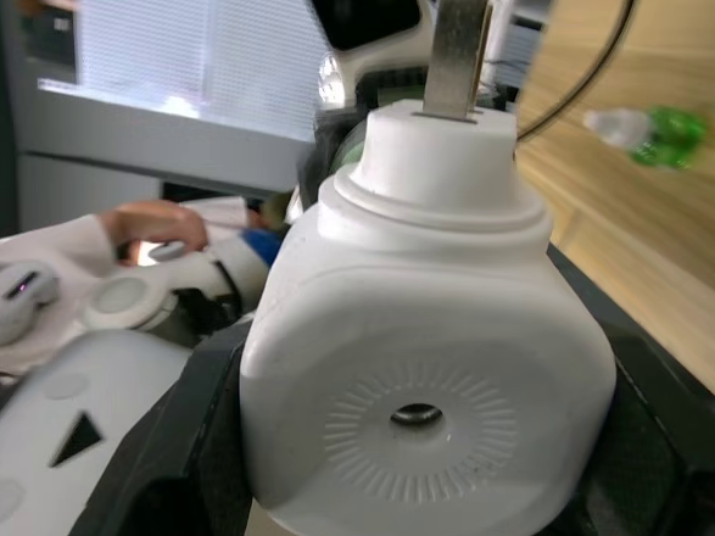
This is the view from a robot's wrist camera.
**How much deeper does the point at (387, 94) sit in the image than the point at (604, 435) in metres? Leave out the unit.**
0.119

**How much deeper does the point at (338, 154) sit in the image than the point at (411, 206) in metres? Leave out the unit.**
0.131

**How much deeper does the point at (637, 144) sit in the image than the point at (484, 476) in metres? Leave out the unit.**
0.271

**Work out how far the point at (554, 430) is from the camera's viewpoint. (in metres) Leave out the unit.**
0.071

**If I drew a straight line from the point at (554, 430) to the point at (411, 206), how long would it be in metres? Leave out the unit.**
0.040

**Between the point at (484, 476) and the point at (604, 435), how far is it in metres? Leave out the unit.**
0.020

